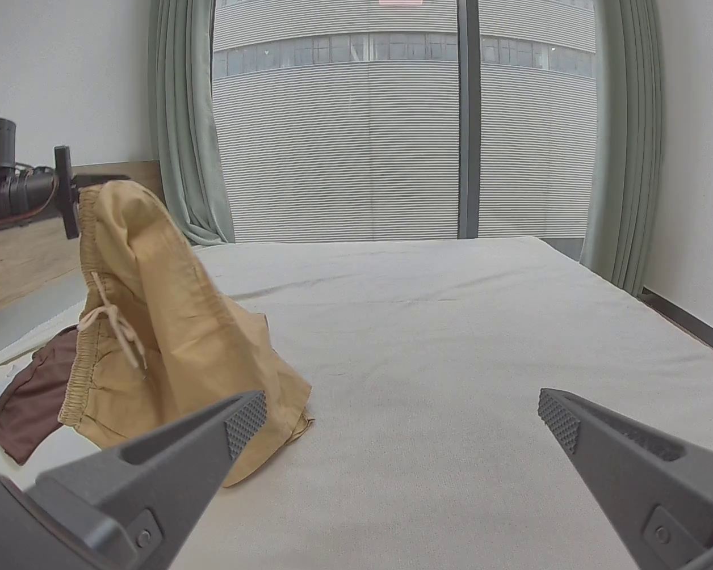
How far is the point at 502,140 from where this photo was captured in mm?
1220

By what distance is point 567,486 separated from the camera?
0.910 ft

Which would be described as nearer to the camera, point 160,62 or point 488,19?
point 488,19

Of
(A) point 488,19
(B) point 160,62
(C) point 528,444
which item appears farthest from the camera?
(B) point 160,62

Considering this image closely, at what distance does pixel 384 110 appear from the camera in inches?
52.51

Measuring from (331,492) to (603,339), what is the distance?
62.0 centimetres

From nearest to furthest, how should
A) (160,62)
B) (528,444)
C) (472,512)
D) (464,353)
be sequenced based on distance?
(472,512) → (528,444) → (464,353) → (160,62)

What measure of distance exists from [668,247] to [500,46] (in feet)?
4.658

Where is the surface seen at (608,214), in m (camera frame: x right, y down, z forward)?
(1.285, -0.333, 1.138)

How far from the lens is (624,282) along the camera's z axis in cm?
125.1

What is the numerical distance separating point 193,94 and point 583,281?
189.4 centimetres

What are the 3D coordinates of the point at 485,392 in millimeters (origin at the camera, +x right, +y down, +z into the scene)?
(214, 191, 465)

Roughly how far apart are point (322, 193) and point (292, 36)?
0.873m

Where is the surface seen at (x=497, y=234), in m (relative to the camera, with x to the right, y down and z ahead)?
(0.727, -0.252, 1.393)

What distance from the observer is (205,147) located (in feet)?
4.393

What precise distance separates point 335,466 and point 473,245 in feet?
3.645

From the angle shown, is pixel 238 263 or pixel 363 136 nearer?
pixel 238 263

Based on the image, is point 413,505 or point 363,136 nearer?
point 413,505

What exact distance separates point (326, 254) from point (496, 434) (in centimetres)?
102.1

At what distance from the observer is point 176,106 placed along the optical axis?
4.011 feet

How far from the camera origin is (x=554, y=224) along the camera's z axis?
132.4cm

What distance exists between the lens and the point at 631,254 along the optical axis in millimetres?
1187

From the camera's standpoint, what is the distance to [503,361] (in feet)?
1.735
